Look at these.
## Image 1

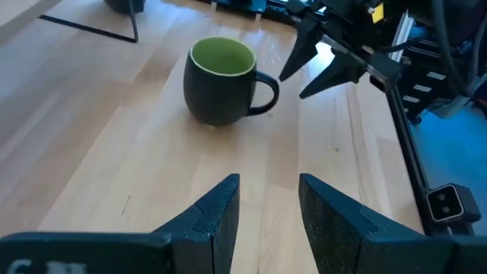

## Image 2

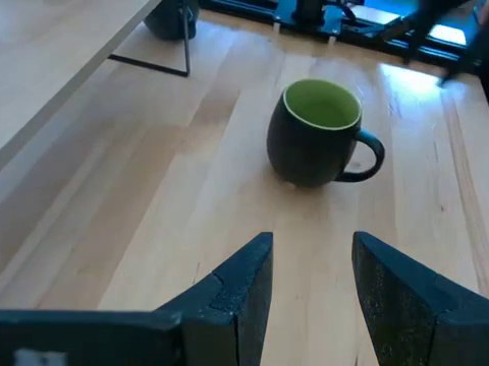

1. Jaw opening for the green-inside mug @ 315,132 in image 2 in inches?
4.2 inches
